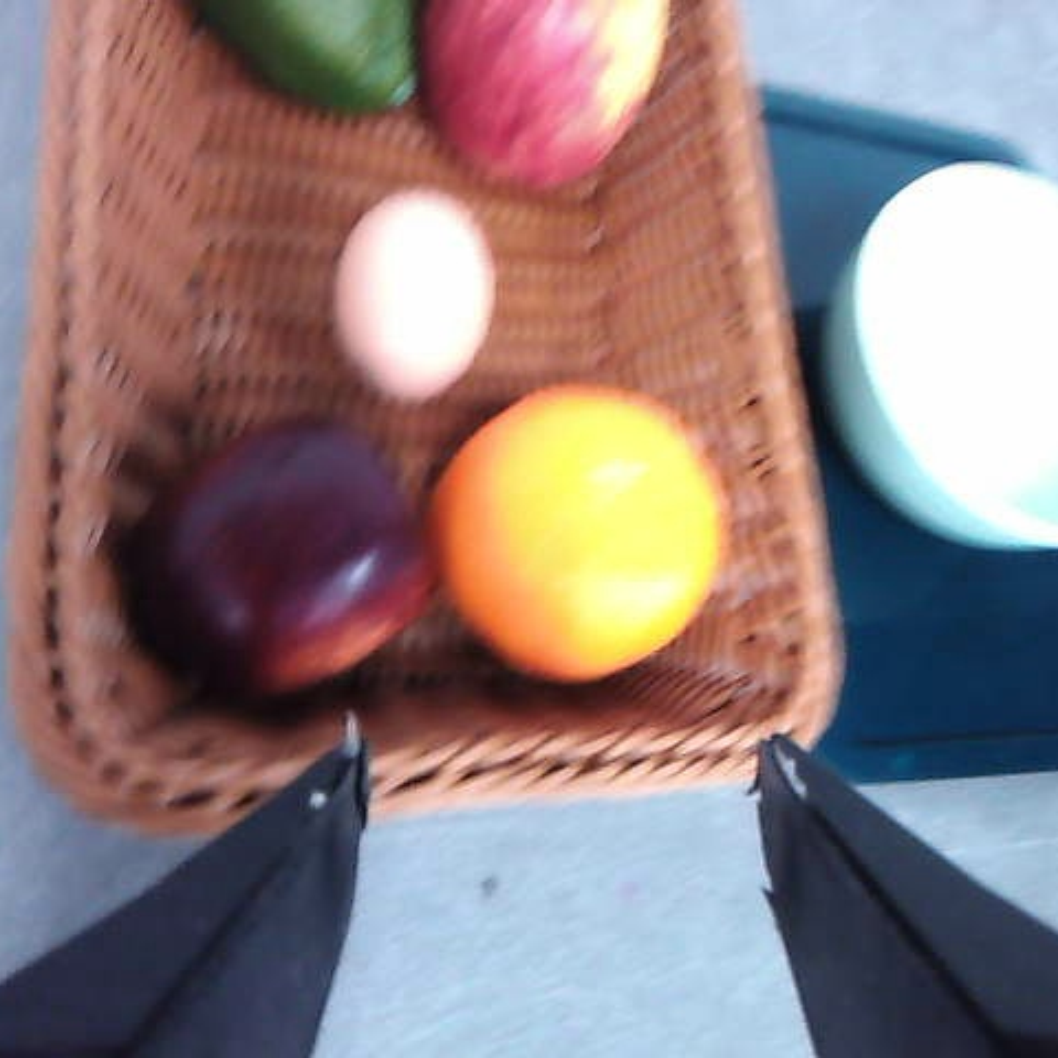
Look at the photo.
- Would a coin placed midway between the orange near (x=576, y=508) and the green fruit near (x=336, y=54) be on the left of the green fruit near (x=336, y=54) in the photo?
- No.
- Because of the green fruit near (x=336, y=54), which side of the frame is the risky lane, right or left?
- Left.
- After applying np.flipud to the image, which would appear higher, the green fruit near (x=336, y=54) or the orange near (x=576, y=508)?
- The orange.
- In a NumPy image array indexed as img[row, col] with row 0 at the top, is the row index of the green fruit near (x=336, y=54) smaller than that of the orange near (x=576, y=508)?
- Yes.
